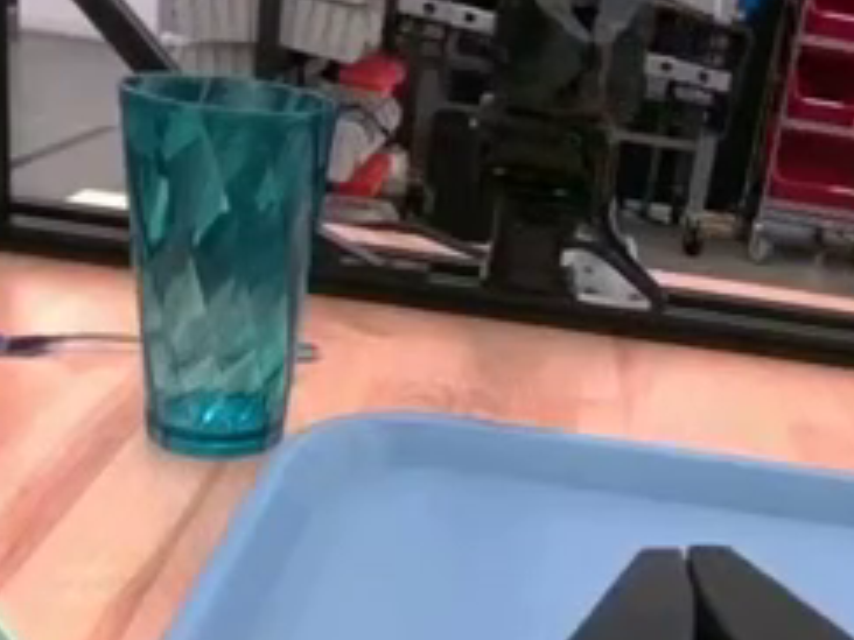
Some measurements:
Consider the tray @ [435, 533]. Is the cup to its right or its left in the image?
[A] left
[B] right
A
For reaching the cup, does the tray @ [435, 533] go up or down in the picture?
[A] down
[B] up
B
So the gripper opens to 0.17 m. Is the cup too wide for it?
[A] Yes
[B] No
B
